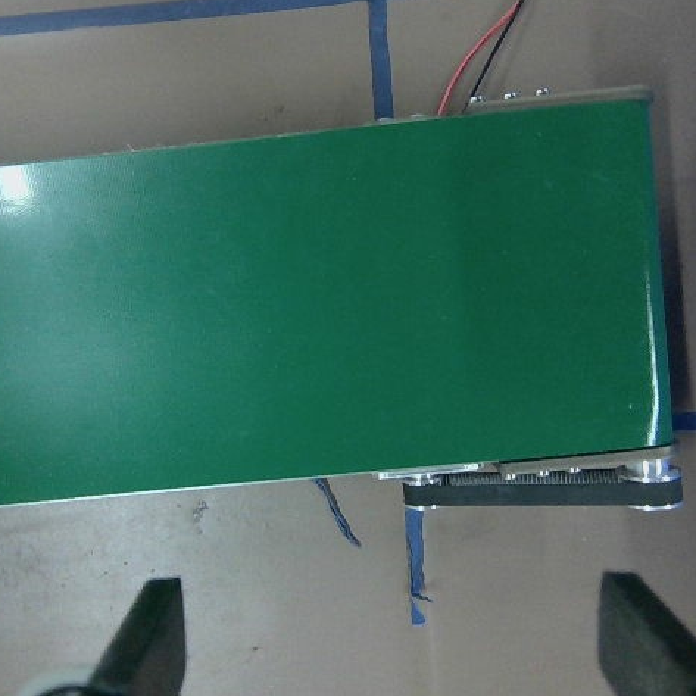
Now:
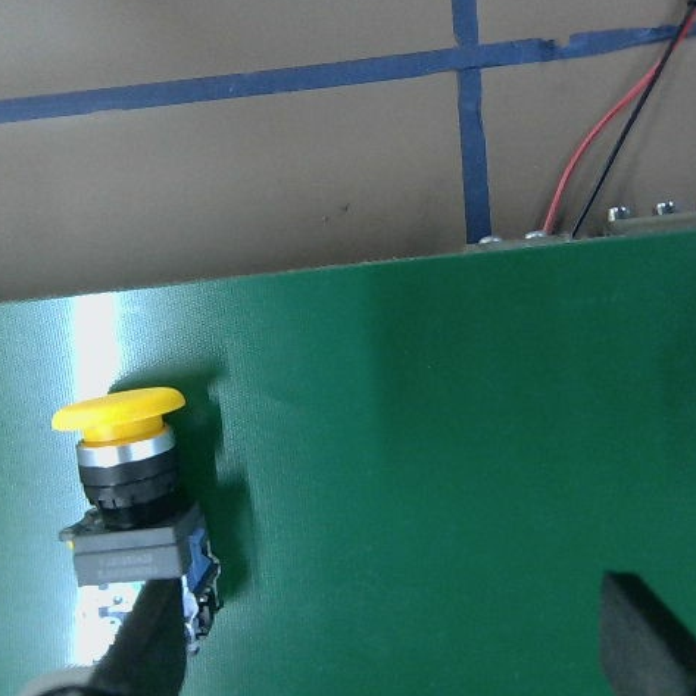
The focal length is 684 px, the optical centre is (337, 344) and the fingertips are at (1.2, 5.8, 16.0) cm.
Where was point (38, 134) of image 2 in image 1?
[27, 47]
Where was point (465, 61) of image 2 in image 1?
out of view
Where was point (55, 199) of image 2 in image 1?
[41, 101]
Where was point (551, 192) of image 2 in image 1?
[440, 98]
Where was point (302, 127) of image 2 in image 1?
[244, 44]
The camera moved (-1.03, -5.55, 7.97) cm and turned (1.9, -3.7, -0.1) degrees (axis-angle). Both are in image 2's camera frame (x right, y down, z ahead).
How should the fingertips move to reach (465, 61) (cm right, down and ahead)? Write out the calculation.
In image 1: out of view, so can't triangulate
Estimated depth ≈ 28.6 cm
Right of the camera = (x − centre x) × depth / focal length = (465 − 337) × 28.6 / 684 = 5.4 cm
Down from the camera = (y − centre y) × depth / focal length = (61 − 344) × 28.6 / 684 = -11.8 cm
From the fingertips = (right, down, depth) − fingertips = (5.4, -11.8, 28.6) − (1.2, 5.8, 16.0) = (4.2, -17.6, 12.6) cm
Between the fingers? no
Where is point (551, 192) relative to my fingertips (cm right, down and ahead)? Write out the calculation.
In image 1: (440, 98)
Lens distortion: small
With the camera's turn undone = (440, 98) rotated by (-1.9, 3.7, 0.1) degrees = (485, 121)
Parallax in y = 121 − 192 = -71 px
Pixels from centre = 121 − 344 = -223 px
Depth = (focal length × move down − pixels from centre × move ahead) / parallax = (684 × (-5.55) − (-223) × 7.97) / (-71) = (-3796.2 − (-1777.31)) / (-71) = -2018.89 / (-71) = 28.4 cm
Right of the camera = (x − centre x) × depth / focal length = (551 − 337) × 28.4 / 684 = 8.9 cm
Down from the camera = (y − centre y) × depth / focal length = (192 − 344) × 28.4 / 684 = -6.3 cm
From the fingertips = (right, down, depth) − fingertips = (8.9, -6.3, 28.4) − (1.2, 5.8, 16.0) = (7.7, -12.1, 12.4) cm
Between the fingers? no
